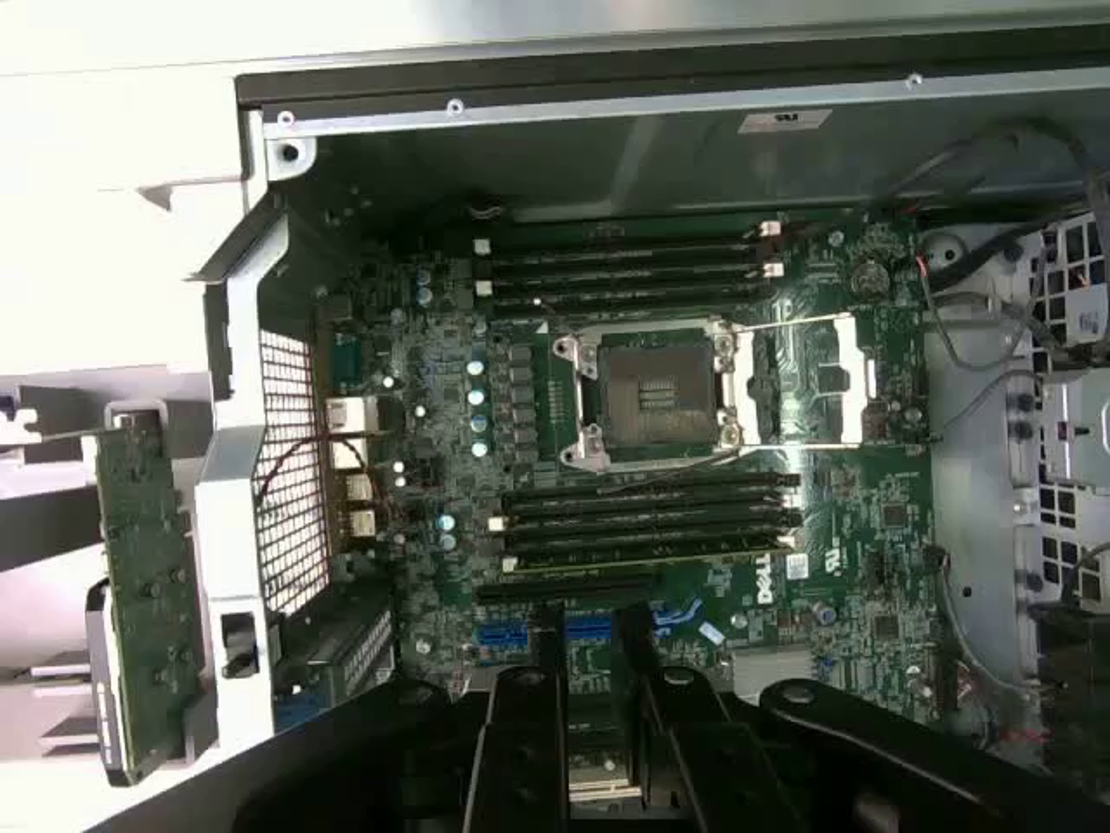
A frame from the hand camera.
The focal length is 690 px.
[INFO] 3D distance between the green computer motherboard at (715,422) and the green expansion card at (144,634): 28.7 centimetres
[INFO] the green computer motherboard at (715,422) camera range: 35.1 centimetres
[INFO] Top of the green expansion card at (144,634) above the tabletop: 8.1 centimetres
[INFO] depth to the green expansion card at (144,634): 30.3 centimetres
